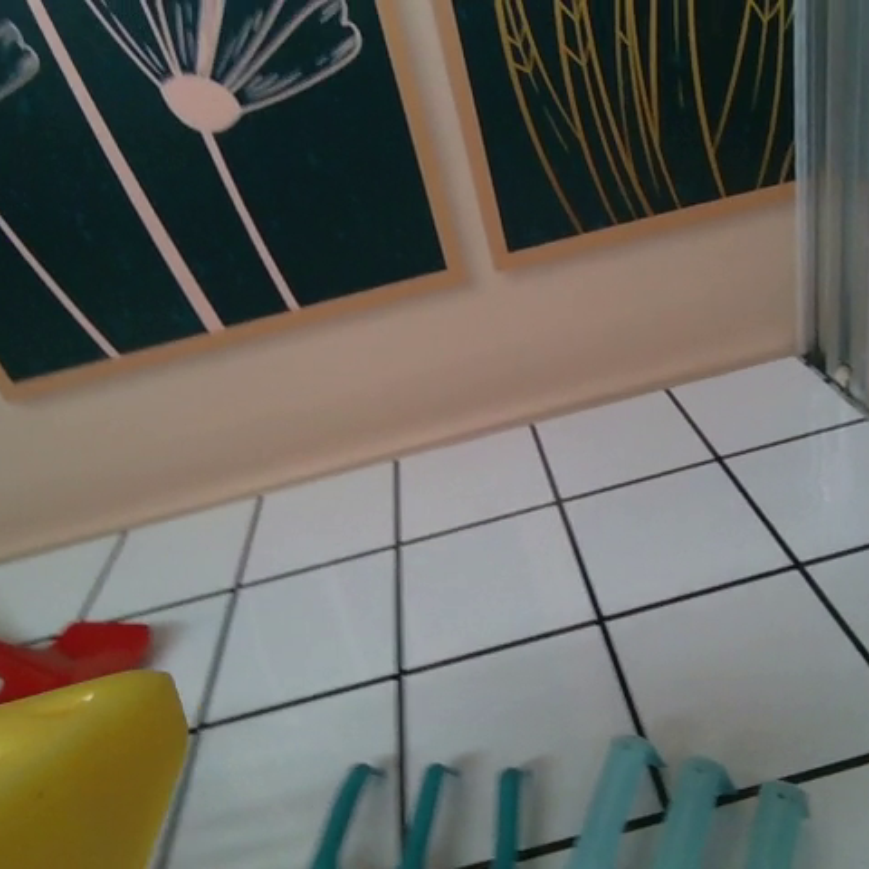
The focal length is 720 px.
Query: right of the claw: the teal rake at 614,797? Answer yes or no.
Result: Yes.
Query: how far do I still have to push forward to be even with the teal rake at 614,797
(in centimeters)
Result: ~9.2cm.
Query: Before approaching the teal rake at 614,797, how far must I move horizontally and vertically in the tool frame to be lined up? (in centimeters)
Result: Right 3.1cm, then down 14.1cm.
